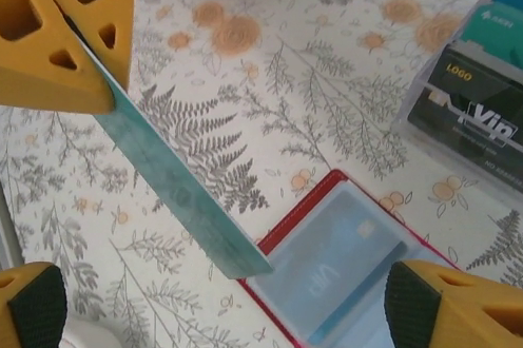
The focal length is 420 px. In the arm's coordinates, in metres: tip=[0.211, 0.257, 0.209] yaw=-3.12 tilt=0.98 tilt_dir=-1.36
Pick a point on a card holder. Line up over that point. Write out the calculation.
Card holder: pixel (333, 250)
Where the gripper would land: (307, 328)
Error right in the image ≈ 0.021 m
Error up in the image ≈ 0.046 m
Image right, in the arm's axes = (cos(yaw), sin(yaw)) = (cos(-3.12), sin(-3.12)) = (-1.000, -0.022)
Image up, in the arm's axes = (-sin(yaw), cos(yaw)) = (0.022, -1.000)
Move = error right × image right + error up × image up = 0.021 × (-1.000, -0.022) + 0.046 × (0.022, -1.000) = (-0.020, -0.046) m
Target = tip + move = (0.211, 0.257) + (-0.020, -0.046) = (0.191, 0.211) m
Length of the move = √((-0.020)² + (-0.046)²) = 0.050 m
Lined up to begin with (within 0.02 m)? 0.050 ≥ 0.02, so no
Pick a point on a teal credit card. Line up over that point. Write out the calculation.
Teal credit card: pixel (132, 126)
Where the gripper would land: (307, 328)
Error right in the image ≈ -0.026 m
Error up in the image ≈ 0.043 m
Image right, in the arm's axes = (cos(yaw), sin(yaw)) = (cos(-3.12), sin(-3.12)) = (-1.000, -0.022)
Image up, in the arm's axes = (-sin(yaw), cos(yaw)) = (0.022, -1.000)
Move = error right × image right + error up × image up = -0.026 × (-1.000, -0.022) + 0.043 × (0.022, -1.000) = (0.027, -0.042) m
Target = tip + move = (0.211, 0.257) + (0.027, -0.042) = (0.238, 0.215) m
Length of the move = √(0.027² + (-0.042)²) = 0.050 m
Lined up to begin with (within 0.02 m)? 0.050 ≥ 0.02, so no
